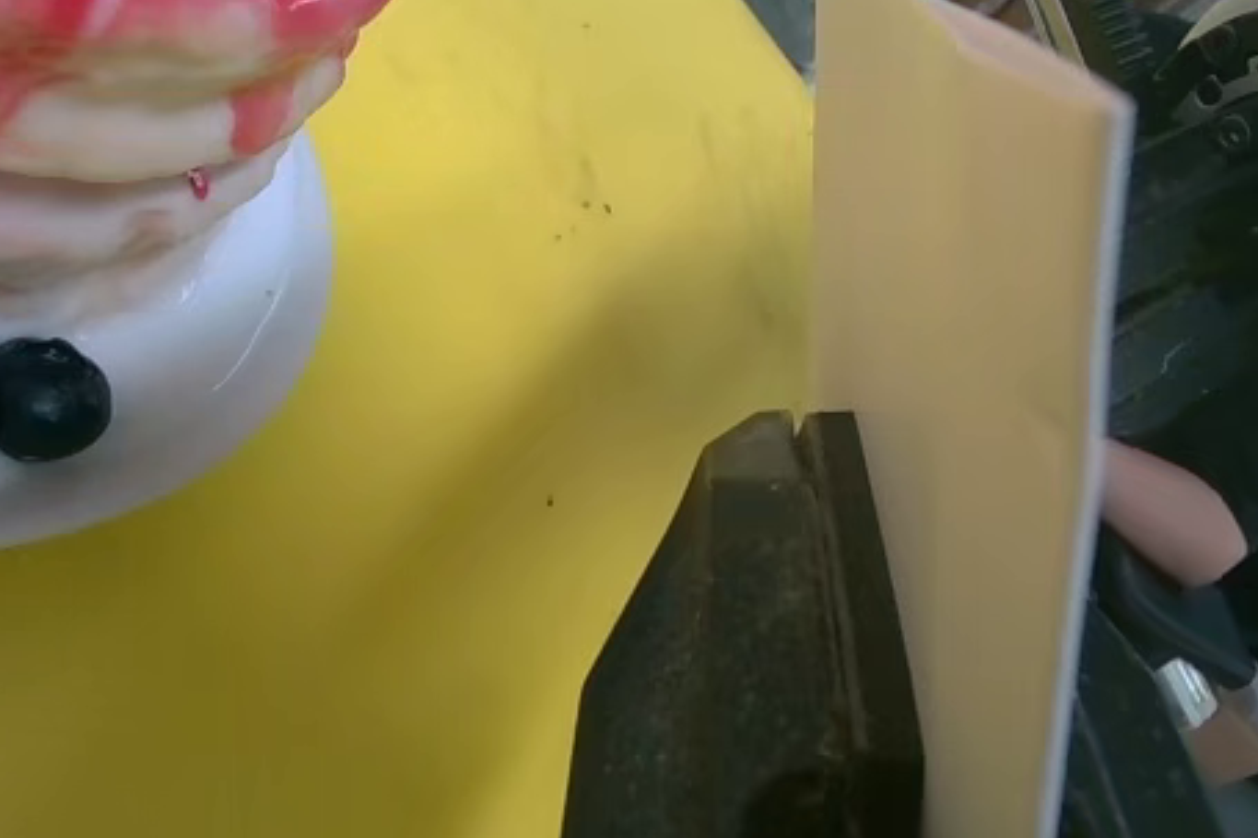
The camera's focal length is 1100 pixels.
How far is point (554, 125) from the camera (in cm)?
24.2
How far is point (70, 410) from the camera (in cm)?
10.8
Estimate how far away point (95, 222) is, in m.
0.105
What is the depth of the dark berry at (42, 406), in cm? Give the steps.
Physical span: about 1.2 cm
Edge pixels: (42, 341), (42, 460)
Span in pixels = 460 - 341 = 119 px
Distance from the camera = focal length * physical span / span in pixels = 1100 * 1.2 / 119 = 11.1 cm
